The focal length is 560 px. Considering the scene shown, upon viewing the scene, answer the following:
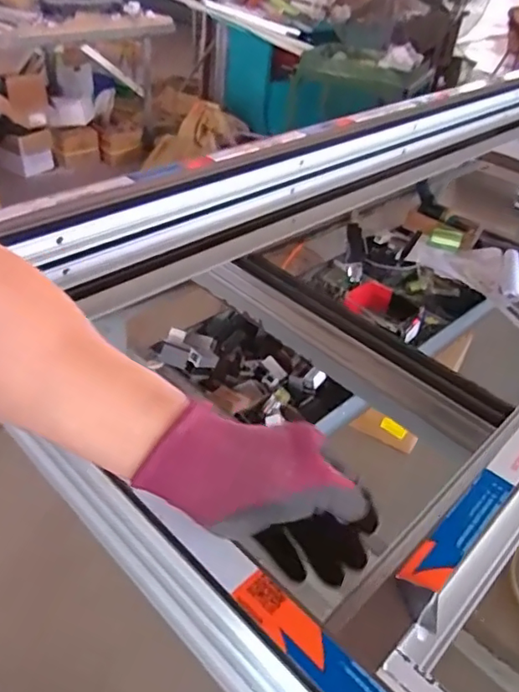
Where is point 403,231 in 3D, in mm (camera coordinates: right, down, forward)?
(459, -367, 1795)

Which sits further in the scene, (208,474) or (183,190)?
(183,190)

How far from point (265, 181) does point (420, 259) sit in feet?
2.560

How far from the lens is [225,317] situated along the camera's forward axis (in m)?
1.328

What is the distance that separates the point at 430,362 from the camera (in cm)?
85.5

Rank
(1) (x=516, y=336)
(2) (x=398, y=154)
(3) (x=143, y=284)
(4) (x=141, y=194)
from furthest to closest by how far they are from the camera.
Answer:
(1) (x=516, y=336) > (2) (x=398, y=154) > (3) (x=143, y=284) > (4) (x=141, y=194)

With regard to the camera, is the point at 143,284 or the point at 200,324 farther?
the point at 200,324

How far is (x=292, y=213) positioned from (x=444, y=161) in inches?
24.82

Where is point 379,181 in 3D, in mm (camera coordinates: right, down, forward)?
(291, -400, 1358)

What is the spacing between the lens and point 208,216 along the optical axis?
976 mm

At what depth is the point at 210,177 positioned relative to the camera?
908 mm

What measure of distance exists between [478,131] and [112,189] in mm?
1218

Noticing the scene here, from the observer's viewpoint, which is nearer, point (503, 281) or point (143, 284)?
point (143, 284)

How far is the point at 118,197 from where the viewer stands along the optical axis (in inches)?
32.03

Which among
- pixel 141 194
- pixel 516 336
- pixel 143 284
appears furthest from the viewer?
pixel 516 336

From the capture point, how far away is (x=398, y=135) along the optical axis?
1295 mm

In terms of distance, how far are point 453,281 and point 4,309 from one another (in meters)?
1.450

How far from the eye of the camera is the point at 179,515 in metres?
0.366

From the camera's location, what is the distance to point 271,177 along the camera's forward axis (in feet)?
3.360

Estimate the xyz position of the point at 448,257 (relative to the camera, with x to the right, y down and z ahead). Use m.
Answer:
(0.568, -0.267, 1.692)

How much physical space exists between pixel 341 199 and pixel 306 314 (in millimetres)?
445

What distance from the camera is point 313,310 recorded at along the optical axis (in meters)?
0.956

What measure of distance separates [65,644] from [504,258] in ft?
5.229
